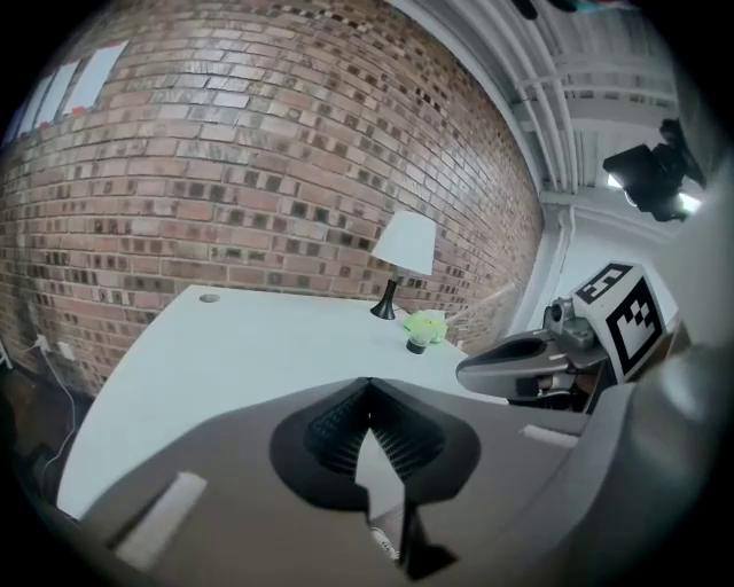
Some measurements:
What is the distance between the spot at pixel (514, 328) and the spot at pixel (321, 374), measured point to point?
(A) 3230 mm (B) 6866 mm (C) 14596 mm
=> A
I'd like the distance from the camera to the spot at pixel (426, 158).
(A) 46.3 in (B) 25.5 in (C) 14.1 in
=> B
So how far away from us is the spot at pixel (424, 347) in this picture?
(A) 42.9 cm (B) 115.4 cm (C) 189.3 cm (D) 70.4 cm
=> A
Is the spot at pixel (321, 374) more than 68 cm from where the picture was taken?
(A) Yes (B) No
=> B
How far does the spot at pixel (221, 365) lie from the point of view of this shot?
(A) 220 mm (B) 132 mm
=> A
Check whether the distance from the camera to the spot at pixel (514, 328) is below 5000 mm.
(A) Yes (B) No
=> A
